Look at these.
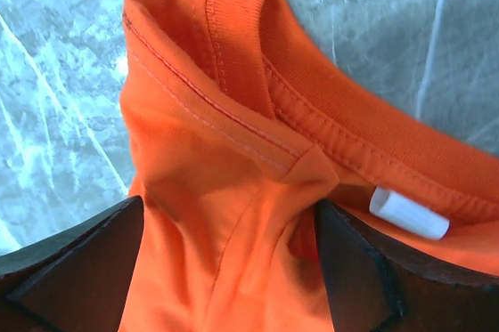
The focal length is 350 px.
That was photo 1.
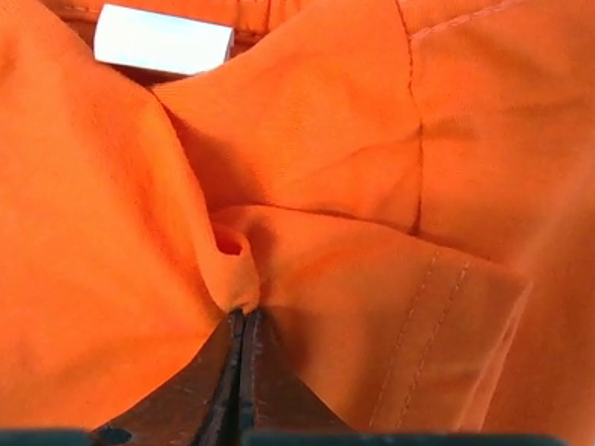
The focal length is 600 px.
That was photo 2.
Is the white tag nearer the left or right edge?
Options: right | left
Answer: left
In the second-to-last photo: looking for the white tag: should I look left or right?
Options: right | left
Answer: right
